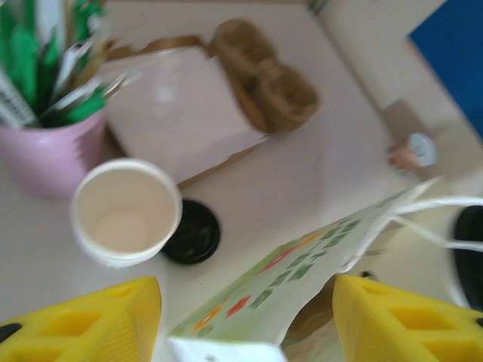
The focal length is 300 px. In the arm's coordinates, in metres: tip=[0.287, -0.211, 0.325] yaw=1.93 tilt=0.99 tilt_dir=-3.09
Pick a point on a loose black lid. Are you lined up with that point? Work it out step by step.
Loose black lid: at (192, 232)
Spot straight below the gripper: (138, 320)
Gap right in the picture ≈ 0.055 m
Gap up in the picture ≈ 0.111 m
Picture right, in the arm's axes = (cos(yaw), sin(yaw)) = (cos(1.93), sin(1.93)) = (-0.352, 0.936)
Picture up, in the arm's axes = (-sin(yaw), cos(yaw)) = (-0.936, -0.352)
Move = gap right * picture right + gap up * picture up = 0.055 * (-0.352, 0.936) + 0.111 * (-0.936, -0.352) = (-0.123, 0.012) m
New position = tip + move = (0.287, -0.211) + (-0.123, 0.012) = (0.164, -0.199) m
Distance to move = sqrt((-0.123)^2 + 0.012^2) = 0.124 m
Lined up (within 0.02 m)? 0.124 >= 0.02, so no
